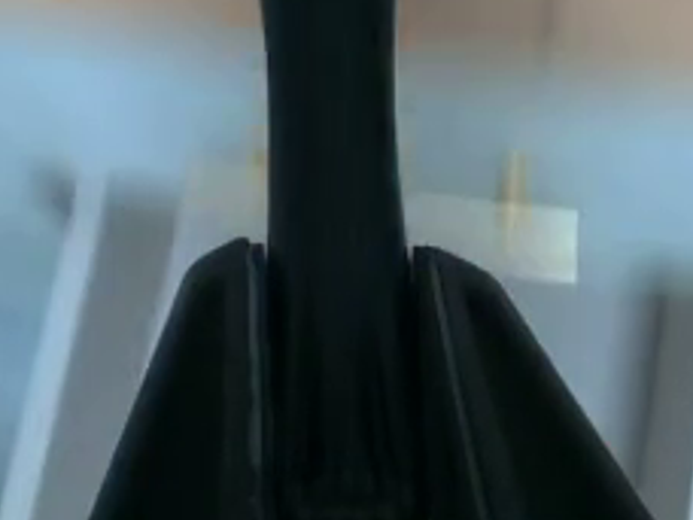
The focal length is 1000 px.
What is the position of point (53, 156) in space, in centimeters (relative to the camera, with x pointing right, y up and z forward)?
(-13.8, 4.8, 45.4)

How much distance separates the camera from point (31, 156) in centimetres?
45.9

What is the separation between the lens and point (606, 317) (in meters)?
0.646

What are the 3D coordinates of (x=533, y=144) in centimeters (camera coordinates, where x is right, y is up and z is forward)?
(6.4, 4.0, 35.7)

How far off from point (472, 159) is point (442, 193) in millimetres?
38

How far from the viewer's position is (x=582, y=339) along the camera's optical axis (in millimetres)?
648

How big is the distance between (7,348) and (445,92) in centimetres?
92.4

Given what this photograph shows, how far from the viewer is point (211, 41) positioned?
283mm

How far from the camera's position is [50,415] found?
513 millimetres

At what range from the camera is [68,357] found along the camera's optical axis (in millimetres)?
520

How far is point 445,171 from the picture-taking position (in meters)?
0.391

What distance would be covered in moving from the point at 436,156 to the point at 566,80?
0.103m

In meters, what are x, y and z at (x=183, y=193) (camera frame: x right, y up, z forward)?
(-0.081, 0.033, 0.484)

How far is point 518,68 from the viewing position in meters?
0.275

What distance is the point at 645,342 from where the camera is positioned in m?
0.631
